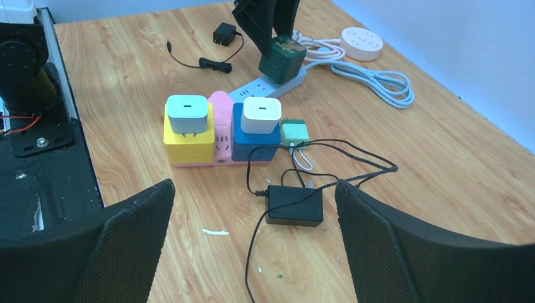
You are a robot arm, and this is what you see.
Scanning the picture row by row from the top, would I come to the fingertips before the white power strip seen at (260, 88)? No.
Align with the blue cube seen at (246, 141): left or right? From what I can see, left.
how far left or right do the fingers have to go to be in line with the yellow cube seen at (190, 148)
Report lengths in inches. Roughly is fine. From here, 3 in to the left.
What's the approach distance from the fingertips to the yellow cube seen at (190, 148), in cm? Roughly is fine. Close to 13 cm.
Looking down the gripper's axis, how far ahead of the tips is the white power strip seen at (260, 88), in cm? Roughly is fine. Around 31 cm to go.
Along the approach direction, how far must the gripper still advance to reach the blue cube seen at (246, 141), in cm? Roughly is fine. 14 cm.
